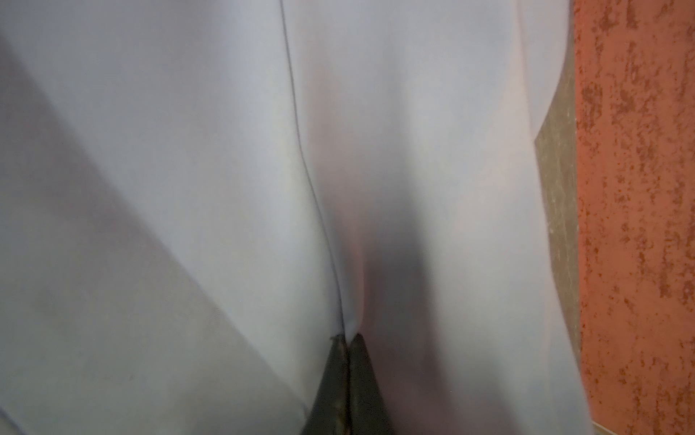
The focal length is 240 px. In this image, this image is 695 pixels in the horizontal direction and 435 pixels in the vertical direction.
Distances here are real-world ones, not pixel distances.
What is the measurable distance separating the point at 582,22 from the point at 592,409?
52.6cm

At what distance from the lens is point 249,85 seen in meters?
0.086

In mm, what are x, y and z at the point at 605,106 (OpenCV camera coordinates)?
(322, -122, 299)

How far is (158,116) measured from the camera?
7.6 cm

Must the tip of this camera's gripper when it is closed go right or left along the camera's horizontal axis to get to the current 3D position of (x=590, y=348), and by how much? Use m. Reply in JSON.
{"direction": "right", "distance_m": 0.374}

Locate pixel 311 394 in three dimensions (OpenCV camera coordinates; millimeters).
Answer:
(-15, 80, 116)

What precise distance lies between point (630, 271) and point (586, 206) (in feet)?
0.291

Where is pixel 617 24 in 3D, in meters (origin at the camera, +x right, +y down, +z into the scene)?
(0.312, -0.200, 0.276)

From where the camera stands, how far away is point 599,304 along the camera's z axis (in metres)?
0.347

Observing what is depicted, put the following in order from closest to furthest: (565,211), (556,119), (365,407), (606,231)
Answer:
(365,407) < (556,119) < (565,211) < (606,231)

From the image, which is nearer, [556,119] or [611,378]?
[556,119]

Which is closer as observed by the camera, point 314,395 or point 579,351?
point 314,395

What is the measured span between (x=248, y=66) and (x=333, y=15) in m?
0.037

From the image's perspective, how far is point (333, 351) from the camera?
8.1 centimetres

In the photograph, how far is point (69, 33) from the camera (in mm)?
64

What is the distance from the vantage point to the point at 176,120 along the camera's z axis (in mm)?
78

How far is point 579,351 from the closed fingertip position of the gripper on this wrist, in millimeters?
443

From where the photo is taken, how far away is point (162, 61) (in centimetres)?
7.5

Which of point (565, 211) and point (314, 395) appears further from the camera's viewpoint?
point (565, 211)

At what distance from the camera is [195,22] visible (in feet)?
0.253

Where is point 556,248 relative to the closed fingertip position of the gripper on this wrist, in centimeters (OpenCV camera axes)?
(25.4, -1.1, 19.4)

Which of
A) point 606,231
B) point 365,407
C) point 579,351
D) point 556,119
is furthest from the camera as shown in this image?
point 579,351

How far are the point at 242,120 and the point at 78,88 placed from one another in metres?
0.042

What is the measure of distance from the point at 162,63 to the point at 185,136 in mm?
20

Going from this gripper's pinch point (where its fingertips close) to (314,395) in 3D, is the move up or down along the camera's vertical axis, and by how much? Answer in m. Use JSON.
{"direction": "down", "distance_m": 0.030}

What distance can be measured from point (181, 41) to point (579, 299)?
499mm

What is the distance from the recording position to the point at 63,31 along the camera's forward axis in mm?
64
